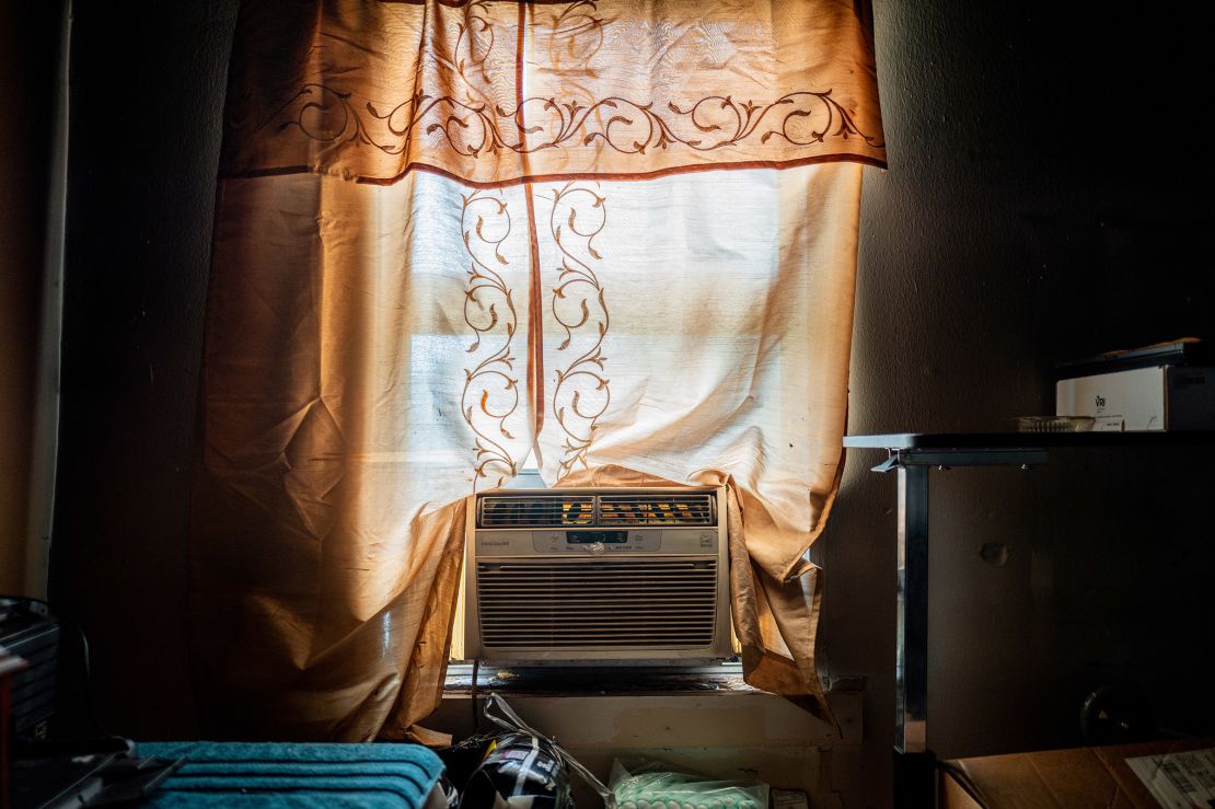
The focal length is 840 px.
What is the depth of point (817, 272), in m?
1.524
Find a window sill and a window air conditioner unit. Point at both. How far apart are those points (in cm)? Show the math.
Window sill: at (597, 680), depth ≈ 162.1 cm
Window air conditioner unit: at (598, 577), depth ≈ 152.3 cm
Difference across the image ≈ 22.0 cm
Depth difference = 162.1 - 152.3 = 9.8 cm
Distance = sqrt(difference across the image^2 + depth difference^2) = sqrt(22.0^2 + 9.8^2) = 24.1 cm
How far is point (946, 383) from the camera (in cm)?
161.7
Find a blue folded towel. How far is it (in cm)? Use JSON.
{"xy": [294, 774], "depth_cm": 112.7}
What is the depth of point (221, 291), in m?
1.513
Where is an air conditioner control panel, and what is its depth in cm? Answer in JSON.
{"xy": [597, 541], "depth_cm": 152.0}
